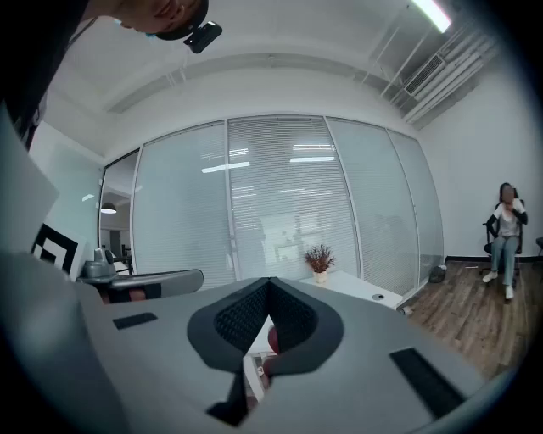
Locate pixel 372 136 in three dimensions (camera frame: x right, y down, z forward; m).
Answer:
(1.282, -1.013, 1.224)

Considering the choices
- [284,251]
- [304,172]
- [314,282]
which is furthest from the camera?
[304,172]

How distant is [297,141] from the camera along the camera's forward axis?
1.154 metres

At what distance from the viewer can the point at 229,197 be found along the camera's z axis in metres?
1.021

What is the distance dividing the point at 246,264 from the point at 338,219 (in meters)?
0.876

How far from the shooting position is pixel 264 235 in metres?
1.017

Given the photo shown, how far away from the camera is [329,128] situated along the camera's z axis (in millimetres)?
1182

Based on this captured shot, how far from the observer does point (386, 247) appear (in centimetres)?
103.2

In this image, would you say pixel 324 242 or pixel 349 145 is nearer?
pixel 324 242

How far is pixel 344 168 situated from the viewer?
1.118 m

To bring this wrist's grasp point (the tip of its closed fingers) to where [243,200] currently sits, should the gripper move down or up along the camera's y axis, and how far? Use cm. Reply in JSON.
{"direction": "up", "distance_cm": 17.9}

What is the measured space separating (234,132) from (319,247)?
1.359 meters

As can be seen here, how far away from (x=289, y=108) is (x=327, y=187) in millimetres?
1010

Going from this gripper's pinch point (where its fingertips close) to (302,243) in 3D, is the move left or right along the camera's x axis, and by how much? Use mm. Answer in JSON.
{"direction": "right", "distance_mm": 256}

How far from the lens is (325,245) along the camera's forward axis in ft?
3.356

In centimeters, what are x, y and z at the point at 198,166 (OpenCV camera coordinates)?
(-68.3, -45.9, 106.2)

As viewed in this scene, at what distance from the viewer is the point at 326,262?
82.9 centimetres

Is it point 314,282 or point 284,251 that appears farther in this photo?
point 284,251

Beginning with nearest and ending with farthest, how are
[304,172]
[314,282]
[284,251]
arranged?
[314,282], [284,251], [304,172]

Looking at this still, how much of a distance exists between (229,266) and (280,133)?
1.323 m

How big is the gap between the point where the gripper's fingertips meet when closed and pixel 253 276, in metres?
0.974

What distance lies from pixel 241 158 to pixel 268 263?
3.124 feet

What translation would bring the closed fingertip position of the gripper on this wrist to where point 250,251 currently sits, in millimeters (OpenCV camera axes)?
(-163, 233, 887)

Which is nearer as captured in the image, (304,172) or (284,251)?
(284,251)

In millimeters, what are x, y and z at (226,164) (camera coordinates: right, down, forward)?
(-405, -456, 1073)

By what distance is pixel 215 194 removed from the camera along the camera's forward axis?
103.0cm

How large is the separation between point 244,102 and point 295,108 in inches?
23.62
